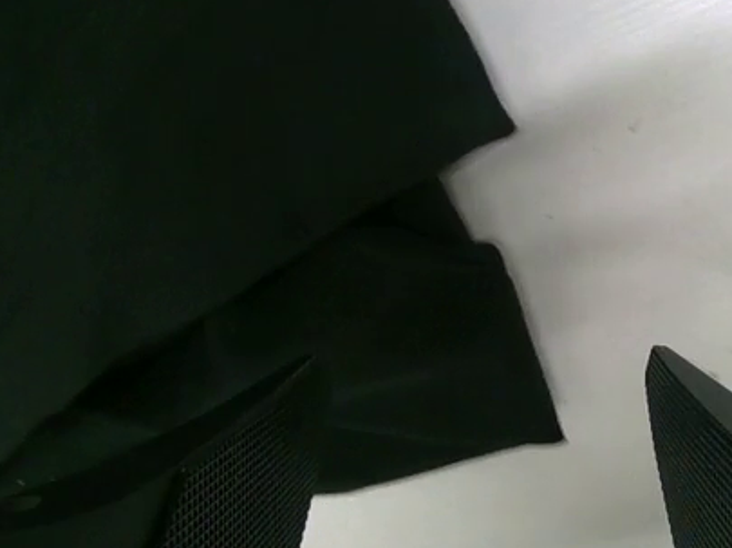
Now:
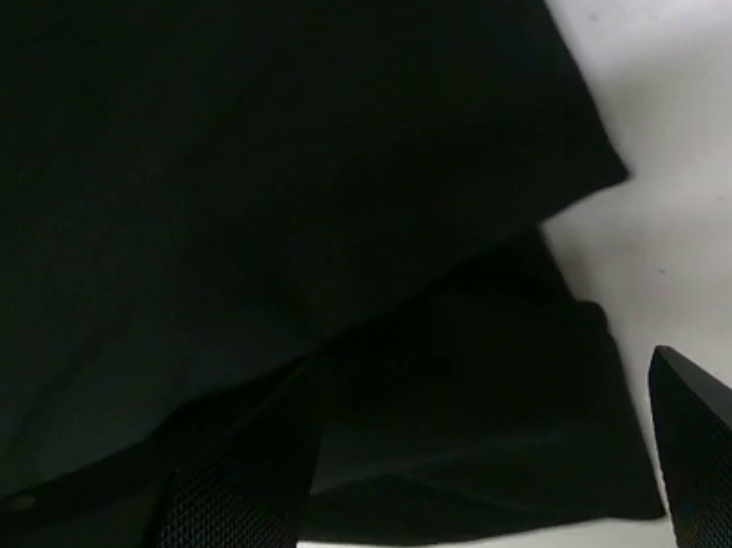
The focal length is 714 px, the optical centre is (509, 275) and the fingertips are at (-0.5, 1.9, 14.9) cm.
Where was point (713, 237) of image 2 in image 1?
[589, 182]
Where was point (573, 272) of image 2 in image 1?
[470, 214]
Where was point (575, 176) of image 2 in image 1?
[469, 130]
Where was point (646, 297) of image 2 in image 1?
[534, 237]
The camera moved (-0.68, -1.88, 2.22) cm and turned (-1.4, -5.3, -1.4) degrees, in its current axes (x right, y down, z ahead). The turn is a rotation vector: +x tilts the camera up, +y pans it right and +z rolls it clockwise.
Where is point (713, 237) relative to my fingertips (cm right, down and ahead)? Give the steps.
Same point in image 1: (589, 182)
Lens distortion: small
With the camera's turn undone = (589, 182) rotated by (1.4, 5.3, 1.4) degrees = (660, 165)
Parallax in y = 165 - 237 = -72 px
Pixels from centre = 165 - 275 = -110 px
Depth = (focal length * move down - pixels from centre * move ahead) / parallax = (714 * (-1.88) - (-110) * 2.22) / (-72) = (-1342.32 - (-244.2)) / (-72) = -1098.12 / (-72) = 15.3 cm
Right of the camera = (x - centre x) * depth / focal length = (713 - 509) * 15.3 / 714 = 4.4 cm
Down from the camera = (y - centre y) * depth / focal length = (237 - 275) * 15.3 / 714 = -0.8 cm
From the fingertips = (right, down, depth) - fingertips = (4.4, -0.8, 15.3) - (-0.5, 1.9, 14.9) = (4.9, -2.7, 0.4) cm
Would the fingertips close on that exact spot? no
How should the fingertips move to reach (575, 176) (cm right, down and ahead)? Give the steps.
Same point in image 1: (469, 130)
Lens distortion: small
With the camera's turn undone = (469, 130) rotated by (1.4, 5.3, 1.4) degrees = (539, 112)
Parallax in y = 112 - 176 = -64 px
Pixels from centre = 112 - 275 = -163 px
Depth = (focal length * move down - pixels from centre * move ahead) / parallax = (714 * (-1.88) - (-163) * 2.22) / (-64) = (-1342.32 - (-361.86)) / (-64) = -980.46 / (-64) = 15.3 cm
Right of the camera = (x - centre x) * depth / focal length = (575 - 509) * 15.3 / 714 = 1.4 cm
Down from the camera = (y - centre y) * depth / focal length = (176 - 275) * 15.3 / 714 = -2.1 cm
From the fingertips = (right, down, depth) - fingertips = (1.4, -2.1, 15.3) - (-0.5, 1.9, 14.9) = (1.9, -4.0, 0.4) cm
Would the fingertips close on that exact spot? no
